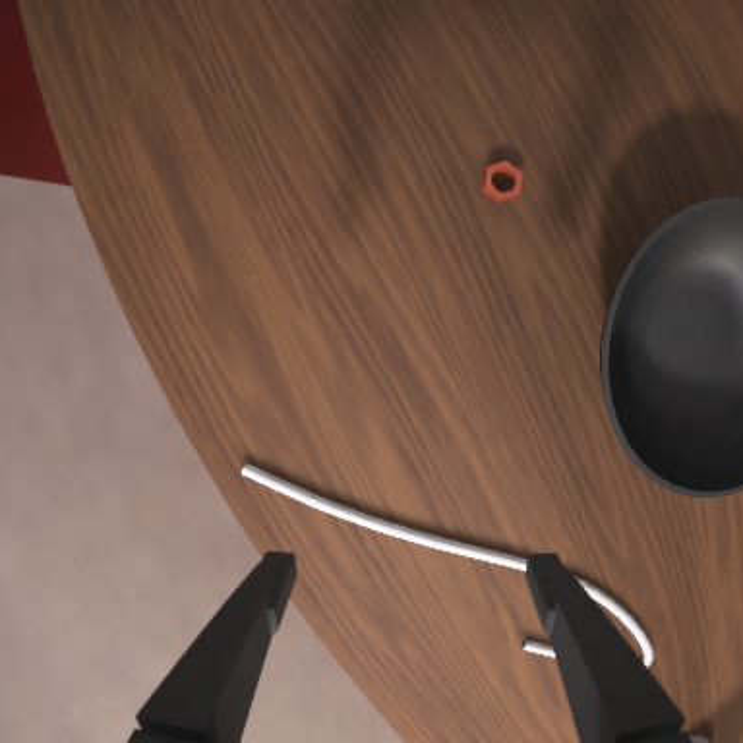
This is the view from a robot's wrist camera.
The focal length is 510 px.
Question: How far should the end effector advance along its axis to be level with the bowl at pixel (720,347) in centimeters? Round it. Answer in JSON.
Answer: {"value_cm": 10}

Question: Which one is less far from the gripper tips: the spot at pixel (629,633) or the nut? Answer in JSON.
Answer: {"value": "nut"}

Question: distance left right from fingers to the bowl in centimeters? Round it. Answer in JSON. Count right as positive.
Answer: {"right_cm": 16}

